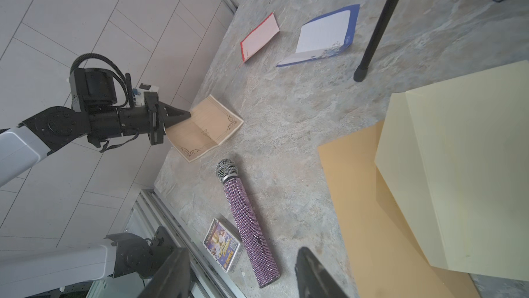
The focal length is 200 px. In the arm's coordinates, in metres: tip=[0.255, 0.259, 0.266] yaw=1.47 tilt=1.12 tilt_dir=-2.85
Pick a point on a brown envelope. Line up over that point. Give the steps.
Brown envelope: at (397, 280)
Going straight down, the gripper lands at: (357, 261)
Error right in the picture ~ 0.039 m
Error up in the picture ~ -0.018 m
Picture right, in the arm's axes = (cos(yaw), sin(yaw)) = (cos(1.47), sin(1.47)) = (0.101, 0.995)
Picture up, in the arm's axes = (-sin(yaw), cos(yaw)) = (-0.995, 0.101)
Move = error right * picture right + error up * picture up = 0.039 * (0.101, 0.995) + (-0.018) * (-0.995, 0.101) = (0.022, 0.037) m
New position = tip + move = (0.255, 0.259) + (0.022, 0.037) = (0.277, 0.296) m
Length of the move = sqrt(0.022**2 + 0.037**2) = 0.043 m
Lined up before moving (within 0.02 m)? 0.043 >= 0.02, so no
